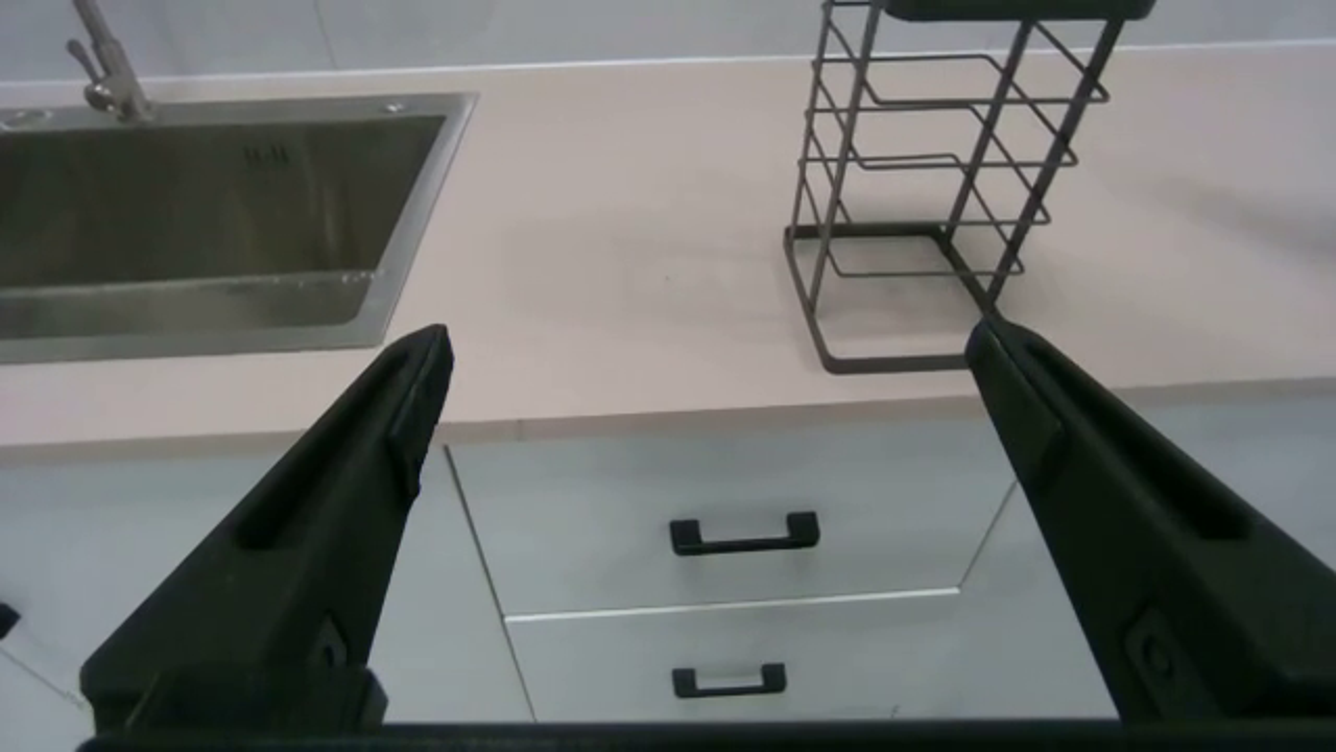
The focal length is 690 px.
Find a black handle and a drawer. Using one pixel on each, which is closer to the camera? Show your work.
Black handle: pixel (773, 686), depth ≈ 60.3 cm
Drawer: pixel (577, 502), depth ≈ 41.1 cm
Comparison: 41.1 < 60.3
Closer to the camera: drawer
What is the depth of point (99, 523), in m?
0.391
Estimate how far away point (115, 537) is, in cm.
40.0
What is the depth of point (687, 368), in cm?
39.5
